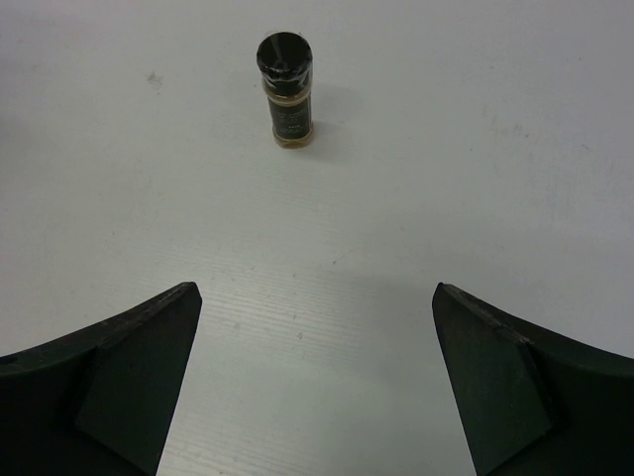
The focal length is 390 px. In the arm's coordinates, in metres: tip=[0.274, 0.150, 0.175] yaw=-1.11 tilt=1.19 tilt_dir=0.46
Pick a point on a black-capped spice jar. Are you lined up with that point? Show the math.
Black-capped spice jar: pixel (284, 55)
Spot straight below the gripper: (321, 335)
Error right in the picture ~ -0.022 m
Error up in the picture ~ 0.184 m
Picture right, in the arm's axes = (cos(yaw), sin(yaw)) = (cos(-1.11), sin(-1.11)) = (0.445, -0.896)
Picture up, in the arm's axes = (-sin(yaw), cos(yaw)) = (0.896, 0.445)
Move = error right * picture right + error up * picture up = -0.022 * (0.445, -0.896) + 0.184 * (0.896, 0.445) = (0.155, 0.102) m
Target = tip + move = (0.274, 0.150) + (0.155, 0.102) = (0.429, 0.252) m
Length of the move = sqrt(0.155**2 + 0.102**2) = 0.186 m
Lined up (within 0.02 m)? 0.186 >= 0.02, so no
